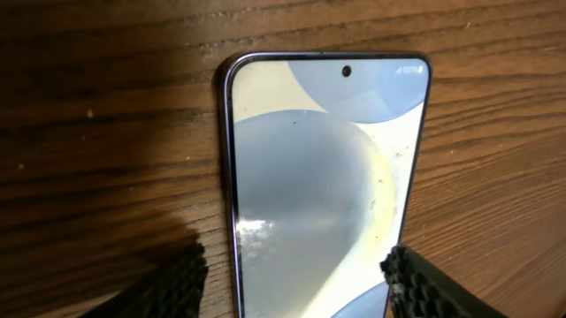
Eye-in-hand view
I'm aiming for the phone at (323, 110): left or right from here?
right

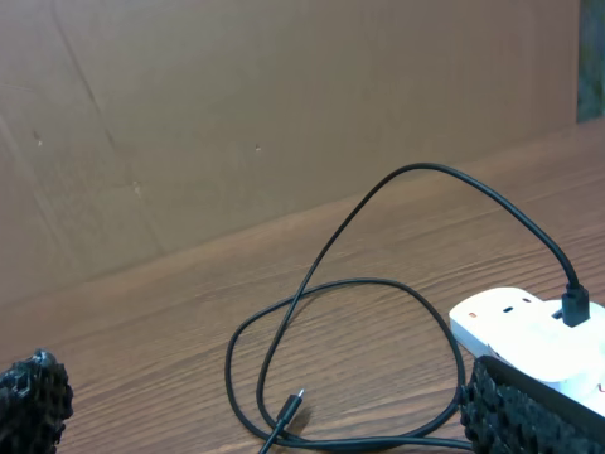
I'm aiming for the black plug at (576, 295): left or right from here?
right

